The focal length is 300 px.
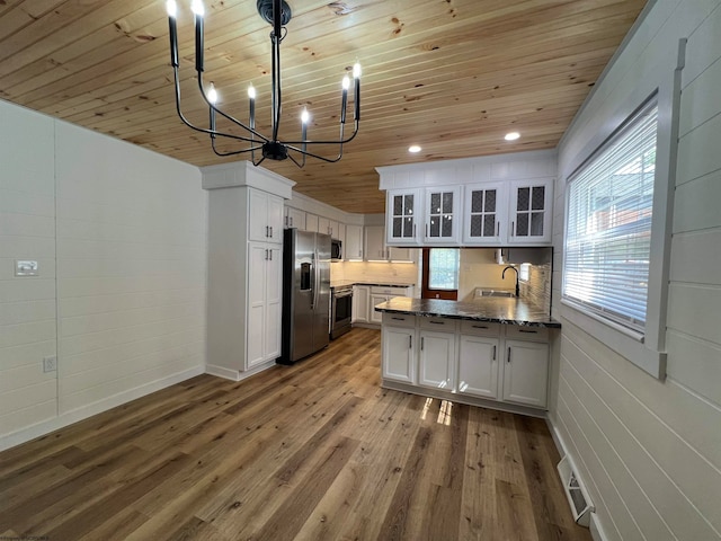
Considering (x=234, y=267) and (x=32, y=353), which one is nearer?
(x=32, y=353)

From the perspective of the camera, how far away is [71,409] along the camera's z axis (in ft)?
7.95

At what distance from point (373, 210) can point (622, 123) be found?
4589 mm

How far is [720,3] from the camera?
850mm

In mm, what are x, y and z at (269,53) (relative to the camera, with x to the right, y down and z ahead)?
(-464, -1109, 1523)

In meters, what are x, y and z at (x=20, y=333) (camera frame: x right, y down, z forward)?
(-2.46, 0.45, 2.15)

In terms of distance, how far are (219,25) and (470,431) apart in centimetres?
308

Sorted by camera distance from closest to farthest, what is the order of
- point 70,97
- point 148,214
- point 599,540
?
point 599,540
point 70,97
point 148,214

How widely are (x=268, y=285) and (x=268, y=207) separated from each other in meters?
0.95

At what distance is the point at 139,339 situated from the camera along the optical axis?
9.52 feet

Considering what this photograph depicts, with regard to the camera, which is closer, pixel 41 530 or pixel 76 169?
pixel 41 530

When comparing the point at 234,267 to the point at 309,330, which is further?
the point at 309,330

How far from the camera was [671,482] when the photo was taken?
0.97 m

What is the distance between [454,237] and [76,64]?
9.96ft

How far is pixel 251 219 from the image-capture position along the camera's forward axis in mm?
3359

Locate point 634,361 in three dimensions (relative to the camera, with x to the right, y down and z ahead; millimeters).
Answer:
(1106, 366, 1201)

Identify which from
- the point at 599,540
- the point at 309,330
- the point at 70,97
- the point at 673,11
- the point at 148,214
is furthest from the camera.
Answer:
the point at 309,330

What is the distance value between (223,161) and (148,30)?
1.90 metres

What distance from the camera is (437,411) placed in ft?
9.11

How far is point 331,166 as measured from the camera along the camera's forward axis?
3170 mm

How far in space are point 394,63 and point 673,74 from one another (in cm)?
112

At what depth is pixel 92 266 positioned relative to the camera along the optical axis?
8.34ft

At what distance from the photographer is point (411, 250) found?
19.2ft
